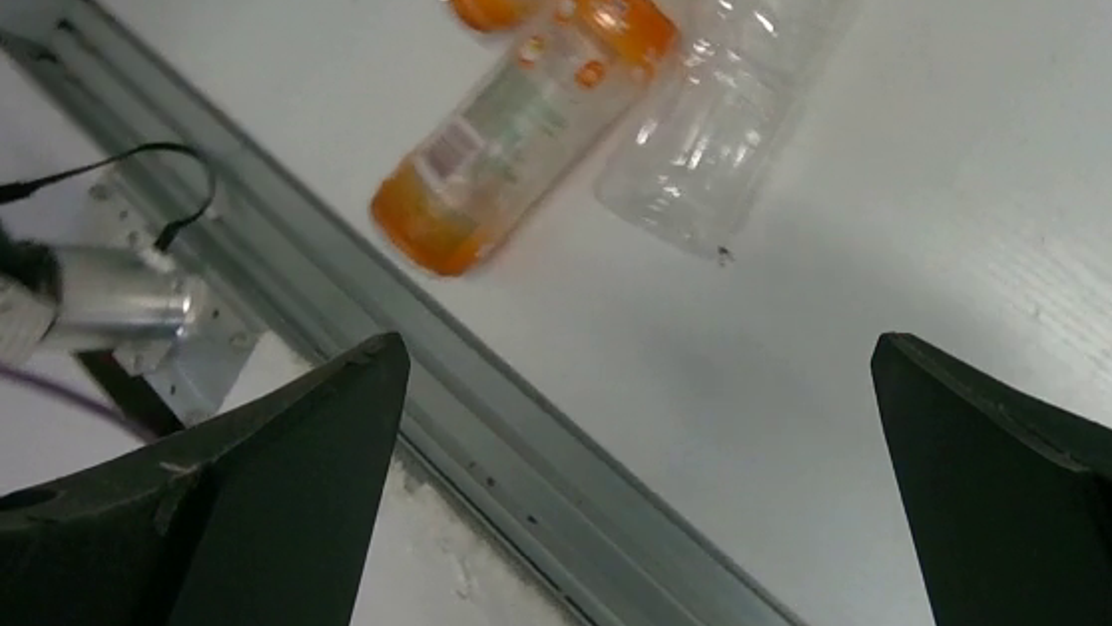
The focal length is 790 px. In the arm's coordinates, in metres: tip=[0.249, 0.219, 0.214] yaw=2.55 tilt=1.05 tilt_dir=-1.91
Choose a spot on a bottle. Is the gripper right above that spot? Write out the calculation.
Bottle: pixel (586, 56)
Where the gripper would land: (838, 346)
Gap right in the image ≈ -0.098 m
Gap up in the image ≈ 0.131 m
Image right, in the arm's axes = (cos(yaw), sin(yaw)) = (cos(2.55), sin(2.55)) = (-0.830, 0.558)
Image up, in the arm's axes = (-sin(yaw), cos(yaw)) = (-0.558, -0.830)
Move = gap right × image right + gap up × image up = -0.098 × (-0.830, 0.558) + 0.131 × (-0.558, -0.830) = (0.008, -0.163) m
Goal = tip + move = (0.249, 0.219) + (0.008, -0.163) = (0.257, 0.056) m
Length of the move = √(0.008² + (-0.163)²) = 0.163 m
Lined up (within 0.02 m)? 0.163 ≥ 0.02, so no
